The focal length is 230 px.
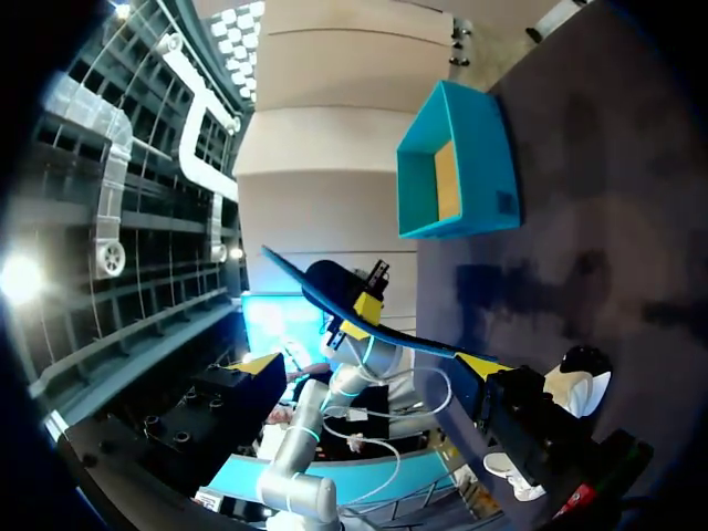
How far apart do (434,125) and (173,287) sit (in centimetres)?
611.1

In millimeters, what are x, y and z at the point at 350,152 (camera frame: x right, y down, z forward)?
(-142, -884, 1551)

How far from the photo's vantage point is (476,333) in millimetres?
524

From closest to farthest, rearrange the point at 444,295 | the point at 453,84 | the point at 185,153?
the point at 453,84 < the point at 444,295 < the point at 185,153

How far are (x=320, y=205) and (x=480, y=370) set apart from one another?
5.676 feet

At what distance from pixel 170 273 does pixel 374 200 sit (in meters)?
5.289

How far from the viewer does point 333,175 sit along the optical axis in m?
1.538

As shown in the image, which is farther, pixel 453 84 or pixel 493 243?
pixel 493 243

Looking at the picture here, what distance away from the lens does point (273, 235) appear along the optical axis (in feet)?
5.776

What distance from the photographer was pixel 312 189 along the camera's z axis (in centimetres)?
158.9

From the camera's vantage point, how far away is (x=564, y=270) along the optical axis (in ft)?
0.877

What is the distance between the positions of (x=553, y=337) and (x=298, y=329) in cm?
167.1

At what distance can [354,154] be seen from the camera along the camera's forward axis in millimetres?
1551

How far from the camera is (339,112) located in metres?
1.646

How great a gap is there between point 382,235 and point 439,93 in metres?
1.539

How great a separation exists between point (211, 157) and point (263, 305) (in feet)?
18.252

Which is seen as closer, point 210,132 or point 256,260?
point 256,260

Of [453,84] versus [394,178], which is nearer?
[453,84]

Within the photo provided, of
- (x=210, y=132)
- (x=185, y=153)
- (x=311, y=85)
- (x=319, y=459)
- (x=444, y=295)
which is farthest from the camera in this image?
(x=210, y=132)

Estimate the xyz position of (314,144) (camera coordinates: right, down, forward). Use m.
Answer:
(-0.411, -0.961, 1.529)

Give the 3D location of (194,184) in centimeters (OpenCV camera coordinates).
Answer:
(-426.9, -214.5, 418.6)

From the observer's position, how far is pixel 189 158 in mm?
3347

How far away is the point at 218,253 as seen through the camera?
546.3 cm
